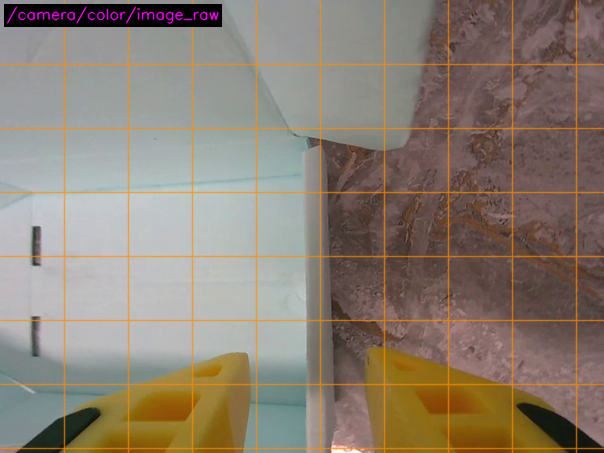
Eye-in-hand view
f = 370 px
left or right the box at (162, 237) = Left.
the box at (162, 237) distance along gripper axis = 8.6 centimeters.
